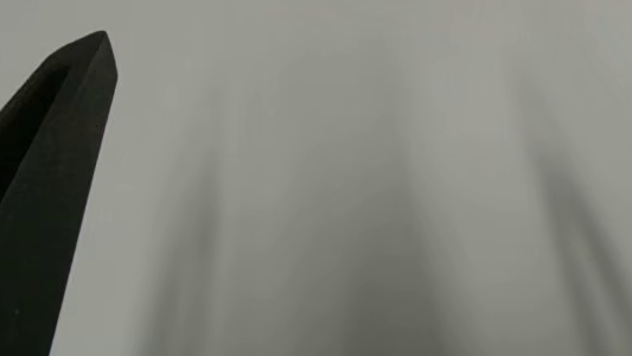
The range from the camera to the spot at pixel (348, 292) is 8.3 inches.
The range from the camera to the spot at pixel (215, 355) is 8.2 inches.
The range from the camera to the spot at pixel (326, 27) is 11.4 inches.
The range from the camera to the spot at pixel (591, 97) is 9.2 inches.
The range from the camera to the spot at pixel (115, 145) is 10.8 inches.
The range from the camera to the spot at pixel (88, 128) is 4.2 inches.
